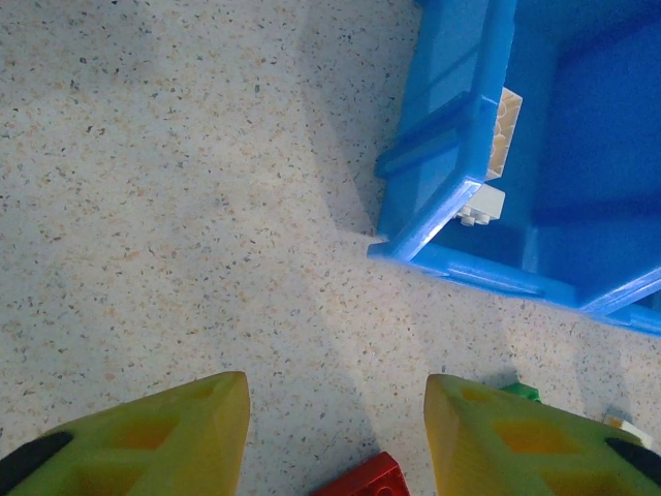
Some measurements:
Question: To tow the tray at 444,197 further from the centre of the photo, which side of it should the rope be tied to, left or right?
Answer: Right

Question: Would you need to add to the tray at 444,197's x-coordinate to reach the centre's x?
Answer: No

